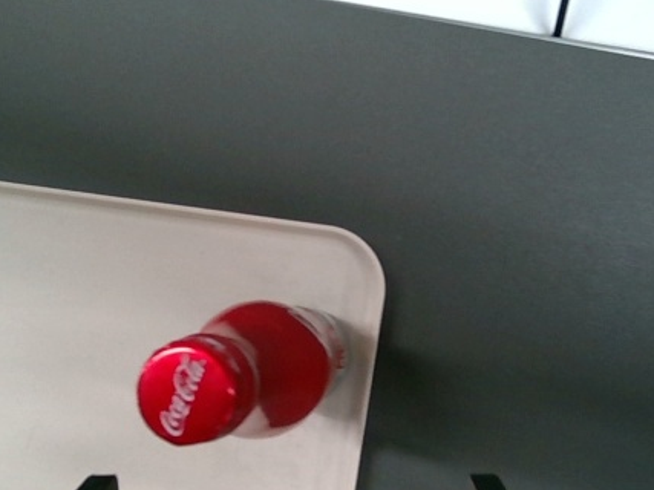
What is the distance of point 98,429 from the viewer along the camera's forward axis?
328 mm

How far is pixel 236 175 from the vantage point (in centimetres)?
34.1

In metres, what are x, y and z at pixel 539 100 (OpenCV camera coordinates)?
(0.118, -0.080, 0.332)

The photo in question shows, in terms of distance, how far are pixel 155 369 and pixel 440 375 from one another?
0.18 meters

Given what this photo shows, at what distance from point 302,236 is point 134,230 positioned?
0.10 m

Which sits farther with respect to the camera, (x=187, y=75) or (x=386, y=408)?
(x=187, y=75)

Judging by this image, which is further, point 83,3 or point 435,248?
point 83,3

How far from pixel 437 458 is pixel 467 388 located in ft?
0.14

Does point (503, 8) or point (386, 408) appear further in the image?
point (503, 8)

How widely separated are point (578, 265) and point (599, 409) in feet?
0.25

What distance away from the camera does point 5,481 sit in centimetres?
32.9

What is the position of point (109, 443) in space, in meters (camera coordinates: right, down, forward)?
(-0.124, 0.113, 0.327)

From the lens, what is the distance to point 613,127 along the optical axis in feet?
1.07

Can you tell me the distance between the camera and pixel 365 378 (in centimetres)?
31.8

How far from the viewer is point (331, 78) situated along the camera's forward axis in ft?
1.13

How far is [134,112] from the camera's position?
35.2cm

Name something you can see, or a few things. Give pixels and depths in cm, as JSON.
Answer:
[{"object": "bottle", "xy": [242, 375], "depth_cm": 17.9}, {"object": "tray", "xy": [11, 375], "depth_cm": 33.7}]

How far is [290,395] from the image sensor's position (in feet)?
0.74
